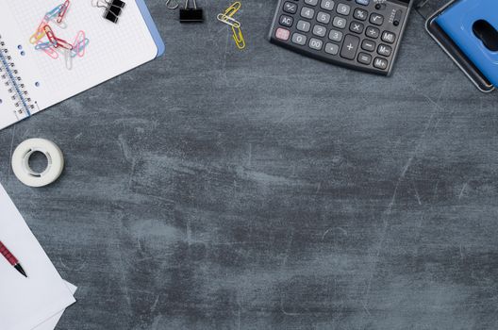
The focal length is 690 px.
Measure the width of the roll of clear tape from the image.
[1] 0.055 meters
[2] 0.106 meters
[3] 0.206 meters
[1]
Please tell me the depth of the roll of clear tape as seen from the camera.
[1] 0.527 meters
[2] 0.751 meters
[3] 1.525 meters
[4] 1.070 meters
[2]
